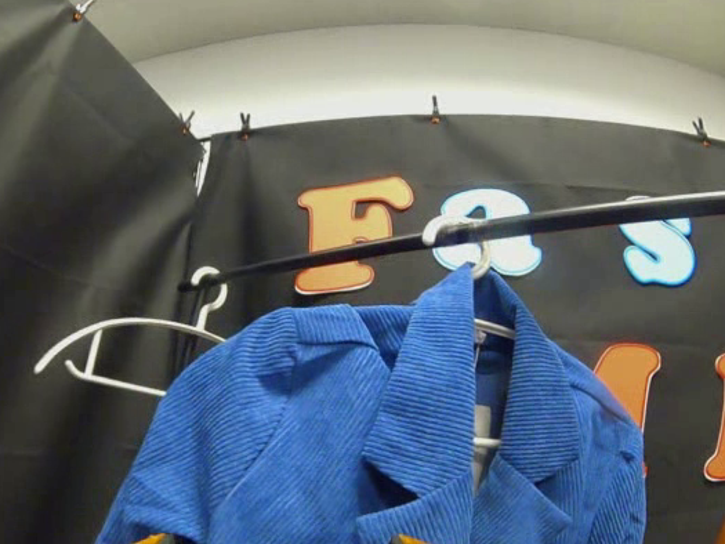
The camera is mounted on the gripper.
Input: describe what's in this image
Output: A blue corduroy jacket hangs on a white hanger from a dark rail, with an empty white hanger to its left and orange and light blue letters on a black backdrop behind.
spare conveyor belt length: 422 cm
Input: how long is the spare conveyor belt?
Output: The spare conveyor belt is 422 cm long.
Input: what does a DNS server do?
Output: It translates domain names into IP addresses.
Input: Estimate the camera's range to the spot at pixel (196, 506).
Output: 227 millimeters
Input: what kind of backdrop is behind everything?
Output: Black sheeting held up with clips
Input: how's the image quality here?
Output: It's brightly lit and clear enough to see the corduroy ribs, though a bit soft and grainy.
